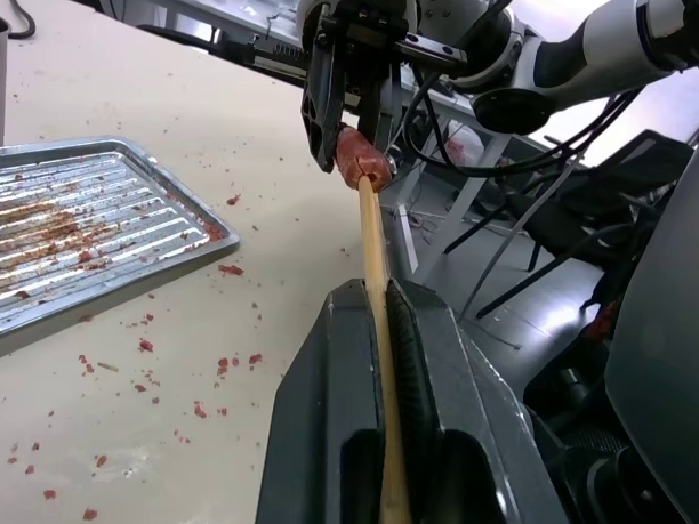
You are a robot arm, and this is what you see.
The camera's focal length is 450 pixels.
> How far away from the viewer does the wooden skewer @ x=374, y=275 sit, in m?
0.103 m
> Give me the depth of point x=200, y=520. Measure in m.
0.158 m
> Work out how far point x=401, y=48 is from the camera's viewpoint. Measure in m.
0.217 m
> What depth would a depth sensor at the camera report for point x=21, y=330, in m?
0.192 m
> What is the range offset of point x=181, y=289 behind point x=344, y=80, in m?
0.035 m
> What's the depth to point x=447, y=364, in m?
0.066 m
